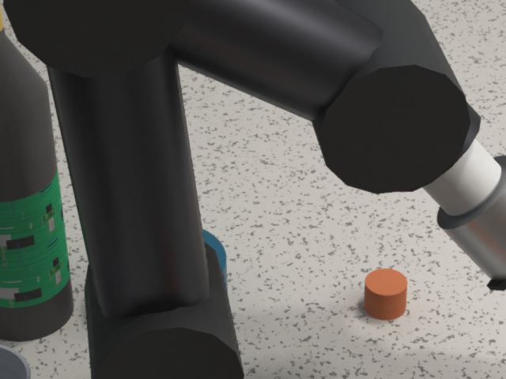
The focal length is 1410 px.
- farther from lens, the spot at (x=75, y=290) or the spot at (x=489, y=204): The spot at (x=75, y=290)
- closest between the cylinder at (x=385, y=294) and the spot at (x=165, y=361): The spot at (x=165, y=361)
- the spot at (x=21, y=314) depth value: 1.24 m
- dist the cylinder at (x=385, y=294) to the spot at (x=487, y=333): 0.10 m
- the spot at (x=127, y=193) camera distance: 0.93 m
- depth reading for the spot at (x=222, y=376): 1.02 m
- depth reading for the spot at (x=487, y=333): 1.26 m
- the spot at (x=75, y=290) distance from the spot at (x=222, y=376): 0.33 m
